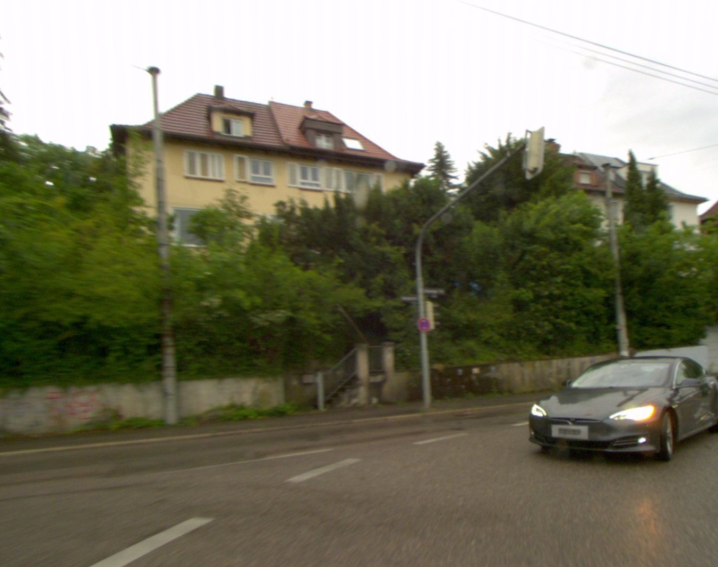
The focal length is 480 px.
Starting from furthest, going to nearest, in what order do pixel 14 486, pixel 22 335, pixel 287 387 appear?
pixel 287 387 → pixel 22 335 → pixel 14 486

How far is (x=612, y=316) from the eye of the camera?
20223 mm

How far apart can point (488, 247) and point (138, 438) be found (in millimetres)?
13601

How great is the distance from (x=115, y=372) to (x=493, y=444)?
9.45 metres

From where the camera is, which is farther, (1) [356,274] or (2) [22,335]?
(1) [356,274]

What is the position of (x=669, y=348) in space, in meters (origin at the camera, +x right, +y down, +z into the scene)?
(13.90, 2.87, 20.66)

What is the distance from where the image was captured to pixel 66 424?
11.5 meters

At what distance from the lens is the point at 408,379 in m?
16.3

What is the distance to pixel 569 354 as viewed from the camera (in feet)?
62.6

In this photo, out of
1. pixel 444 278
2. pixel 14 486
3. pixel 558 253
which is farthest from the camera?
pixel 558 253

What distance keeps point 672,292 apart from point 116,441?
22.4m

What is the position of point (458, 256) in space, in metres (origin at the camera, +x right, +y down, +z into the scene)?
(3.77, -0.94, 18.17)

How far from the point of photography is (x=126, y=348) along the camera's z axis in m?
12.4

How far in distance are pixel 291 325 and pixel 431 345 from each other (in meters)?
4.95

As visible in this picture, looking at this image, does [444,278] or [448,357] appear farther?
[444,278]

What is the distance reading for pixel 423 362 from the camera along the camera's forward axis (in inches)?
639

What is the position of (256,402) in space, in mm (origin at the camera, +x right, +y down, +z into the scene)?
(-2886, 3416, 13642)

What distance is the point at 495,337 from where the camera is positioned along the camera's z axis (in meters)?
18.1

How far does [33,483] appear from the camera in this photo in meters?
7.25

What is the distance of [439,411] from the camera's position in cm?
1570

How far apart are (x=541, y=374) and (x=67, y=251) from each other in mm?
15993

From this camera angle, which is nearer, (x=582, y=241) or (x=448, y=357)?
(x=448, y=357)

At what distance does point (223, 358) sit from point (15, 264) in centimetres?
510
